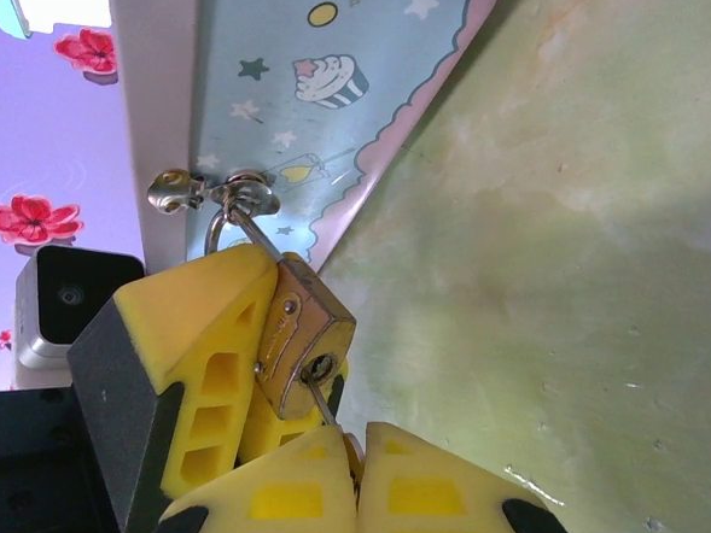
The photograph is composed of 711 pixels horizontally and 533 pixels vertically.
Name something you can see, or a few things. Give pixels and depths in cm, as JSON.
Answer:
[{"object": "key", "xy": [321, 402], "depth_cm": 11.4}, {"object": "hasp", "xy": [216, 194], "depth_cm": 13.6}, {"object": "padlock", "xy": [301, 340], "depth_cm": 10.5}]

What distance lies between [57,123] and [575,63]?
775mm

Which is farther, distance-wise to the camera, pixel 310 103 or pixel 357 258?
pixel 357 258

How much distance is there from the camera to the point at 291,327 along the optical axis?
107 mm

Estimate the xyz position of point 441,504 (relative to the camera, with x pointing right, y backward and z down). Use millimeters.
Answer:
(13, -72, 37)

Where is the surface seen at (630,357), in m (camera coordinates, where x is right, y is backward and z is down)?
(0.048, -0.082, 0.016)

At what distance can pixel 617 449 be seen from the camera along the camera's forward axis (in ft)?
0.276

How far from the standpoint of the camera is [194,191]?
0.428 feet

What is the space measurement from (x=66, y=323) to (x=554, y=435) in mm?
158

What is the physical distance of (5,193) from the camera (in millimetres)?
636

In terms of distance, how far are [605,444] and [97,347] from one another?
118 millimetres

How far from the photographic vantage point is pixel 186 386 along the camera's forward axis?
10.1cm

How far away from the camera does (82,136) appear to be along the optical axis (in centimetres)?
68.6

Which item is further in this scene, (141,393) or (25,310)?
(25,310)

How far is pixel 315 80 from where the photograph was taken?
108 millimetres

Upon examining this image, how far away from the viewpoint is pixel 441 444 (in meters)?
0.134

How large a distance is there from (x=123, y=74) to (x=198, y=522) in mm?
83
